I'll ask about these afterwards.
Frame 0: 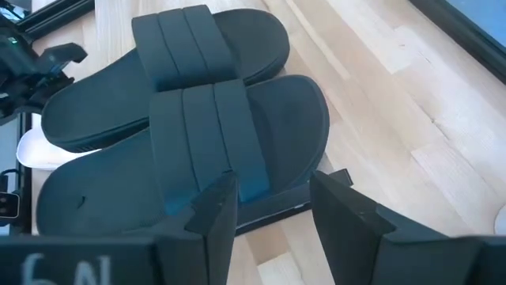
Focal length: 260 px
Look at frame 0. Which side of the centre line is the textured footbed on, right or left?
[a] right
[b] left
[b] left
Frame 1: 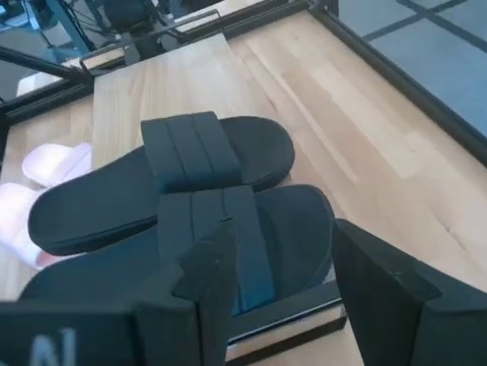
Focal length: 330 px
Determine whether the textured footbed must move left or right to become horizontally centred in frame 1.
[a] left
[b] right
[b] right
